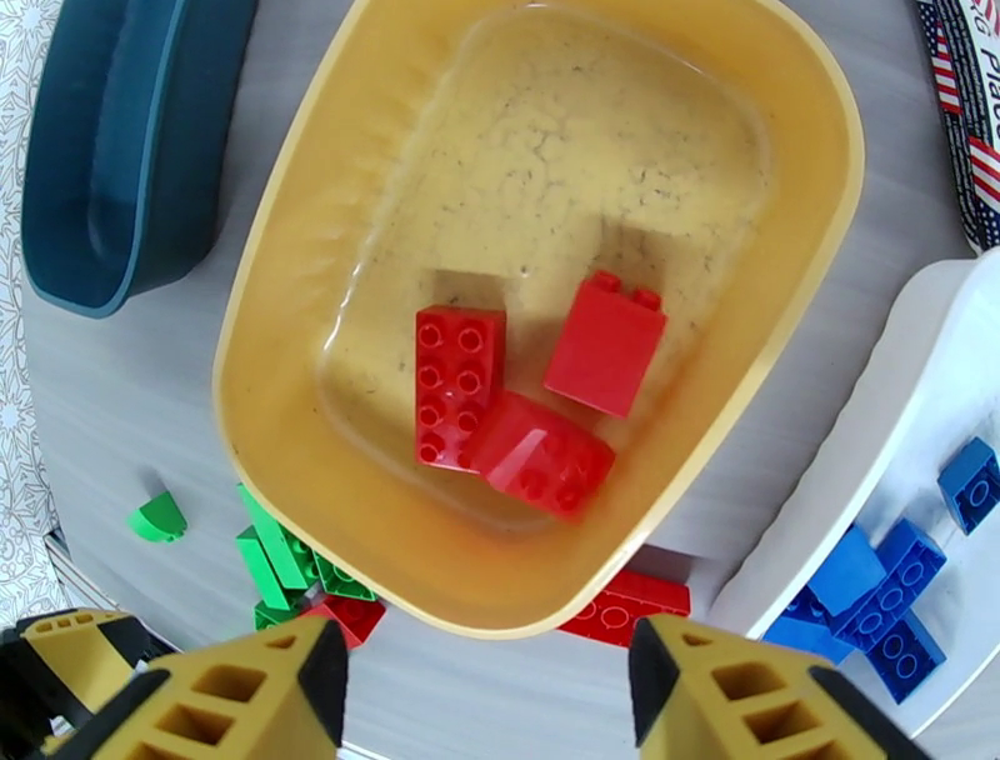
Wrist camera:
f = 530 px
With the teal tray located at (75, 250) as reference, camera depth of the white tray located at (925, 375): closer.
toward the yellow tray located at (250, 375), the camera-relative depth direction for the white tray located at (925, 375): farther
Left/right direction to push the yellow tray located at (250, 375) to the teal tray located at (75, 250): left.
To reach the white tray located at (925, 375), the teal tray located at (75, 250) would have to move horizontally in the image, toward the right.
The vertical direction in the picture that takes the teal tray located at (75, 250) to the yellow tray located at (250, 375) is down.
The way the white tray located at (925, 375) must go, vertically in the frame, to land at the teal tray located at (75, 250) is up.
